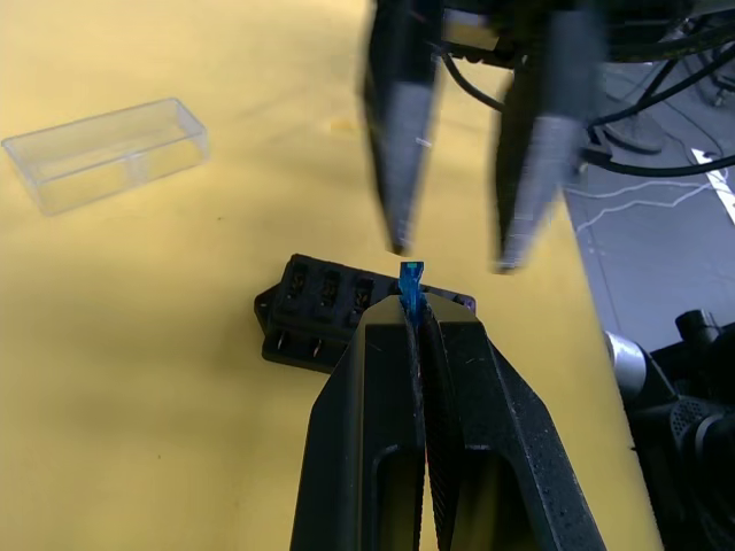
Where along the depth axis is point (185,142), counting from the camera? Use inches. Format: JSON
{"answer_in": 10.0}

Point (667,421) vs point (539,436): is the first one nearer the camera? Format: JSON
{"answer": false}

Please compute the straight-line distance between point (309,103) and point (539,436). Use inches. Format: JSON
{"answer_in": 11.4}

Which sits closer to the camera, point (257,327) or point (309,103), in this frame? Format: JSON
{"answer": "point (257,327)"}

What's the depth to point (660,417)? Use inches. Format: JSON
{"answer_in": 13.3}

Less than 3.7 inches from the camera: is that where point (527,440) is? Format: JSON
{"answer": true}

Measure point (527,440) to point (257,327), straight line. Use inches. Format: JSON
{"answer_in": 6.5}

